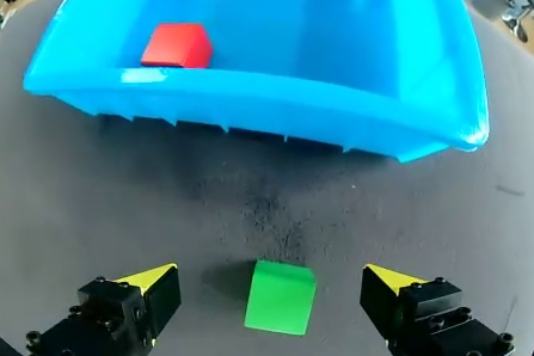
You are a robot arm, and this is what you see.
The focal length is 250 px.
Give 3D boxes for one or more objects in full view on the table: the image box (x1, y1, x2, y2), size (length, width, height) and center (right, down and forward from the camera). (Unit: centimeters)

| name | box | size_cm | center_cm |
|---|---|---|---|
| green cube | [245, 260, 317, 336] | [3.3, 3.0, 2.9] | [0.7, 6.0, 12.1] |

